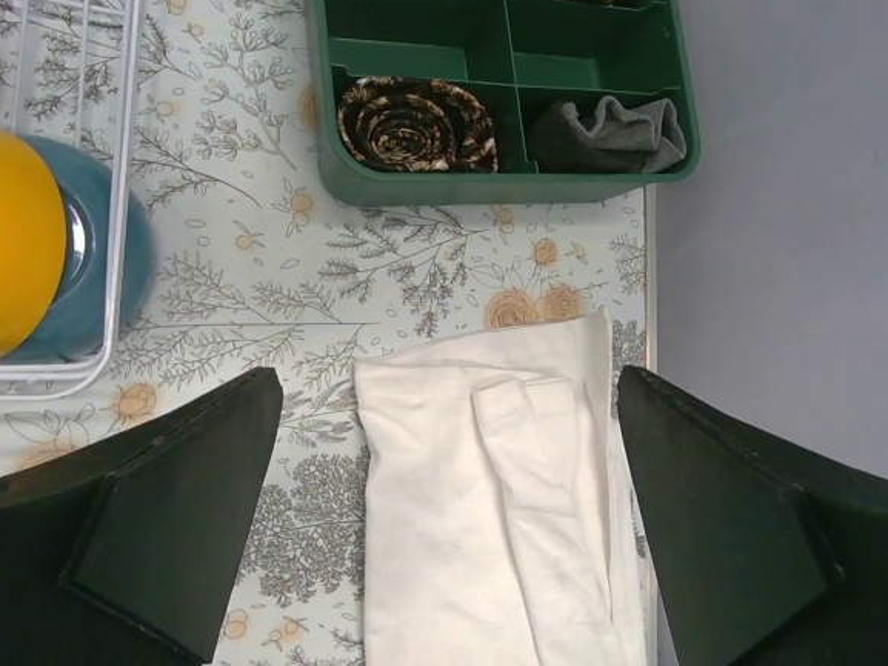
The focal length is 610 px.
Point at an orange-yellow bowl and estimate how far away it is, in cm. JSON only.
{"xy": [13, 219], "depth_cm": 24.4}
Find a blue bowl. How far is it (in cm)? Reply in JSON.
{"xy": [68, 334], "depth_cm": 27.3}
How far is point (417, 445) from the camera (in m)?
0.36
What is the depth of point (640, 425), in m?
0.13
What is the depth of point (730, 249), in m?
0.43
